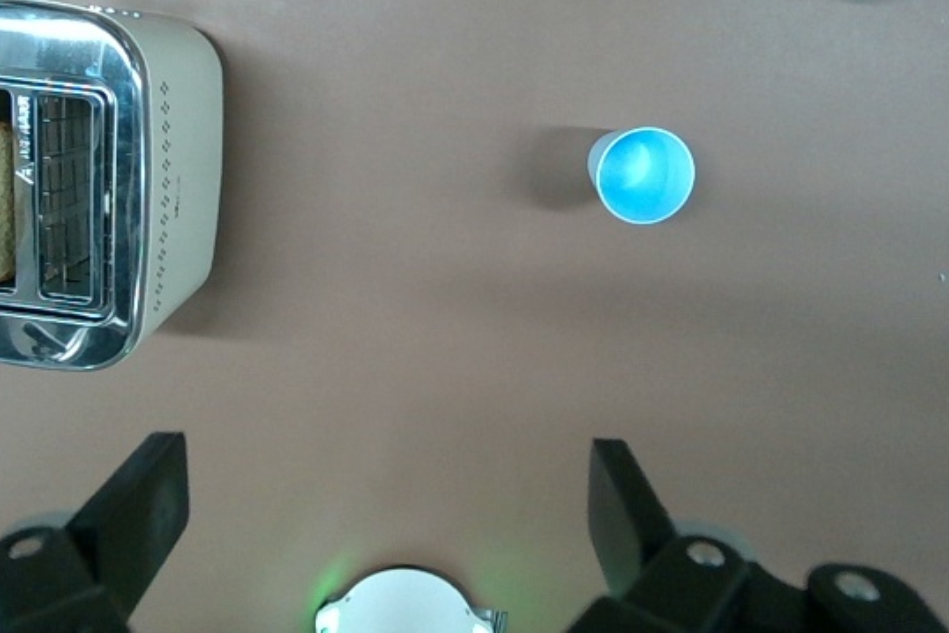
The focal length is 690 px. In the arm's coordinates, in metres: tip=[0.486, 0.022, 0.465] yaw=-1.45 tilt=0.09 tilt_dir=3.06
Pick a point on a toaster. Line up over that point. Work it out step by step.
Toaster: pixel (106, 94)
Spot straight below the gripper: (430, 193)
Error right in the image ≈ -0.201 m
Error up in the image ≈ 0.095 m
Image right, in the arm's axes = (cos(yaw), sin(yaw)) = (cos(-1.45), sin(-1.45)) = (0.121, -0.993)
Image up, in the arm's axes = (-sin(yaw), cos(yaw)) = (0.993, 0.121)
Move = error right × image right + error up × image up = -0.201 × (0.121, -0.993) + 0.095 × (0.993, 0.121) = (0.070, 0.211) m
Goal = tip + move = (0.486, 0.022) + (0.070, 0.211) = (0.556, 0.233) m
Distance to move = √(0.070² + 0.211²) = 0.222 m
Already lined up (within 0.02 m)? 0.222 ≥ 0.02, so no
